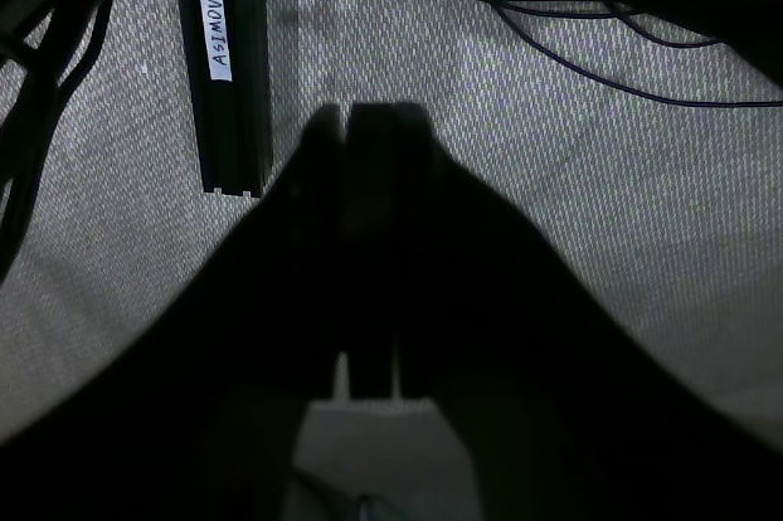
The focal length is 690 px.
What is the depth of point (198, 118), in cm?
68.4
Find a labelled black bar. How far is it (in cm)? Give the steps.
Position in the image: (223, 68)
Opposite edges: (186, 57), (266, 56)
Apparent span = sqrt((266 - 186)^2 + (57 - 56)^2) = 80 px
Physical span ≈ 7.6 cm
Distance from the camera = focal length * physical span / apparent span = 690 * 7.6 / 80 = 65.5 cm
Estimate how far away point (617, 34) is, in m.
0.631
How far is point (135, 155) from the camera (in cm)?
75.6
